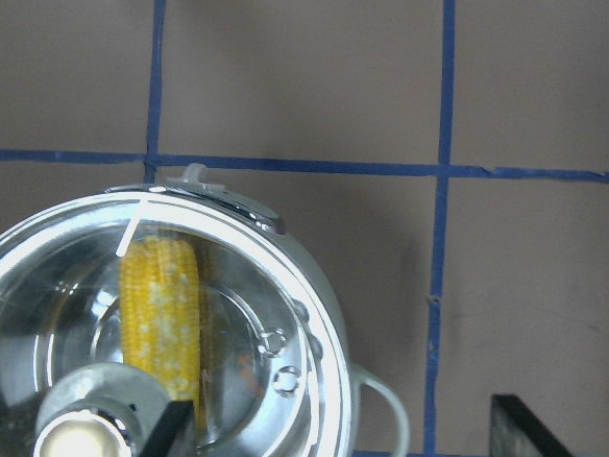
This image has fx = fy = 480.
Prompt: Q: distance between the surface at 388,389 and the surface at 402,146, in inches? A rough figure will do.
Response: 8

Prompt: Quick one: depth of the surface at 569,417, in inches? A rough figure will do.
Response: 15

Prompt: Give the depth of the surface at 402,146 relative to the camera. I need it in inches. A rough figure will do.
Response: 16

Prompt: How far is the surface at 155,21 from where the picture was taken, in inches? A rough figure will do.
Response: 16

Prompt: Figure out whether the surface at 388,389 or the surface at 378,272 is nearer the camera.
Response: surface at 388,389

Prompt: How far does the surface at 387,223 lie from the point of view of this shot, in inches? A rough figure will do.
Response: 16

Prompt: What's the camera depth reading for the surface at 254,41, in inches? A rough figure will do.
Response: 16

